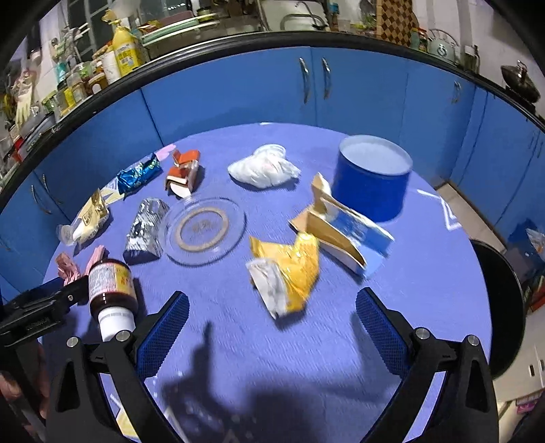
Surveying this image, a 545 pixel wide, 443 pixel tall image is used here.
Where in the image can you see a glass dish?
[203,230]

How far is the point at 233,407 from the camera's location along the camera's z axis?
3.77 inches

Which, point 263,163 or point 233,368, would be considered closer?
point 233,368

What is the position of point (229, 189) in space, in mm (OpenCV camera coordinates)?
(-48, -47, 231)

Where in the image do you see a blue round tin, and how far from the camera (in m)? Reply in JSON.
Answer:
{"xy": [371, 177], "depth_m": 0.151}

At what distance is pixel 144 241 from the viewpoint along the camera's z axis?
0.171m

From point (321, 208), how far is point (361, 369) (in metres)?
0.132

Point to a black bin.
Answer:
(501, 307)

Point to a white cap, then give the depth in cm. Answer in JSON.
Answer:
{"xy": [116, 324], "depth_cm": 10.5}

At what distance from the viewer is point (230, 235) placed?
0.612 ft

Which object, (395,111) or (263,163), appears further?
(395,111)

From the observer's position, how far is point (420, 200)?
186 millimetres

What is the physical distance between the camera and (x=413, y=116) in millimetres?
542

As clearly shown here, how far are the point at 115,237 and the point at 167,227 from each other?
0.279ft

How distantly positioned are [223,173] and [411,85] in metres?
0.687

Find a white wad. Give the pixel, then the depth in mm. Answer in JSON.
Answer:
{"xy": [262, 170], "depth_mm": 209}

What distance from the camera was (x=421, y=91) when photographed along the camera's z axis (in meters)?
0.464

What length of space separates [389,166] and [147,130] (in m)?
0.444

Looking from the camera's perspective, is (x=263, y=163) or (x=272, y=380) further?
(x=263, y=163)

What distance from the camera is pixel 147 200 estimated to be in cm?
20.5

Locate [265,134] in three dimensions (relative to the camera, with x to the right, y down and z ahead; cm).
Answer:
(-1.1, -15.7, 31.5)

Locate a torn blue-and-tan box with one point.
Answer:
(344,232)

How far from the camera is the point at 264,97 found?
1.272 ft
